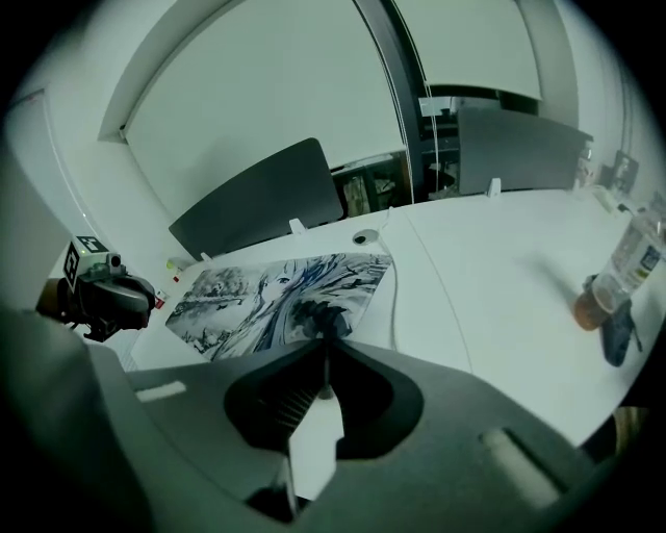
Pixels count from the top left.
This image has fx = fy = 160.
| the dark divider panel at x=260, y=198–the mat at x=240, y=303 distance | 30.9 centimeters |
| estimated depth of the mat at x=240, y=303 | 36.2 centimeters |
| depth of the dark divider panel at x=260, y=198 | 43.4 centimeters |
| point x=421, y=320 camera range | 20.5 centimeters |
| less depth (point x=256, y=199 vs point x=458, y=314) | point x=458, y=314 |
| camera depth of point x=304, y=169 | 37.0 centimeters |
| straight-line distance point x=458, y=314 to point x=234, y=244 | 71.7 centimeters |
